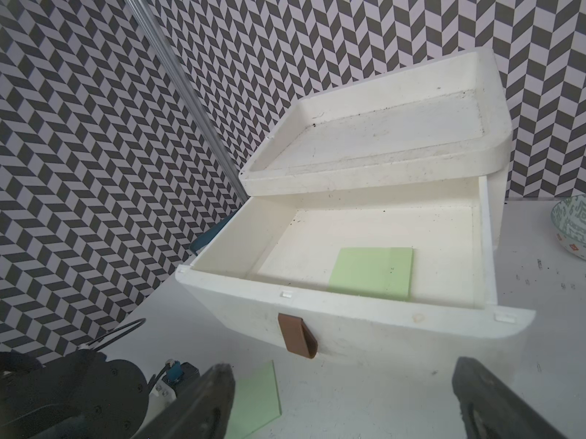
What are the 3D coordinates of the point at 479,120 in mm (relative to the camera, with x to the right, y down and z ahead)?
(177, -88, 215)

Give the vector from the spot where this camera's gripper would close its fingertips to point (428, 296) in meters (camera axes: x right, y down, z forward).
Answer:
(0.096, 0.006, 0.099)

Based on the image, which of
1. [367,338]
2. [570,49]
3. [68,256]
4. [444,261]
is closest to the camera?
[367,338]

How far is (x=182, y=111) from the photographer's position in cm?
75.9

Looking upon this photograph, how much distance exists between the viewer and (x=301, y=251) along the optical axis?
300 mm

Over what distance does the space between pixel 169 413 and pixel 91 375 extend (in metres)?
0.197

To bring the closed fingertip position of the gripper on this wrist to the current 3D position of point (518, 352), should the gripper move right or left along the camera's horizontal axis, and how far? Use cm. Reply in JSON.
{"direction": "right", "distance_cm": 9.4}

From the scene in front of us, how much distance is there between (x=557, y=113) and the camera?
36.2cm

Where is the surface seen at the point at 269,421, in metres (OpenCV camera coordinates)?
(-0.029, 0.240, 0.310)

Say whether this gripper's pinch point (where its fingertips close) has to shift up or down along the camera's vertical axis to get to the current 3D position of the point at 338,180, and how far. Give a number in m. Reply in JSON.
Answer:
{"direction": "up", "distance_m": 0.088}

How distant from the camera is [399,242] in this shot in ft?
0.800

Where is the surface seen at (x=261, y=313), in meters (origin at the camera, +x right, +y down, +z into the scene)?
(-0.022, 0.068, 0.191)

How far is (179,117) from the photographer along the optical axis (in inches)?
29.68

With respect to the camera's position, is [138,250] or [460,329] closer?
[460,329]

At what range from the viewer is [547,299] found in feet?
0.939

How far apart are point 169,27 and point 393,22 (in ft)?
1.789

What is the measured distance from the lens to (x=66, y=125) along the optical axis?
1.932ft

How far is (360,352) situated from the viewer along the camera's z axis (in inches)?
6.33

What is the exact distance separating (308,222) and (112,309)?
0.596 metres

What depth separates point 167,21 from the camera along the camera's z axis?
0.654m

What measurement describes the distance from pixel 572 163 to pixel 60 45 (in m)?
1.014

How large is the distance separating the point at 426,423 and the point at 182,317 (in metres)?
0.466

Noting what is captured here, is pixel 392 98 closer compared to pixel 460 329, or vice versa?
pixel 460 329

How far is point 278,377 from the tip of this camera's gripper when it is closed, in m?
0.302

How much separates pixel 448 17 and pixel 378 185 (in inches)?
14.10

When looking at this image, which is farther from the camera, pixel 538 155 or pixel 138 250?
pixel 138 250

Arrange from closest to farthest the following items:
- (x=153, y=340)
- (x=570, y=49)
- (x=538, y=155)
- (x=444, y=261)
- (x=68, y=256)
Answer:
(x=444, y=261) < (x=570, y=49) < (x=538, y=155) < (x=153, y=340) < (x=68, y=256)
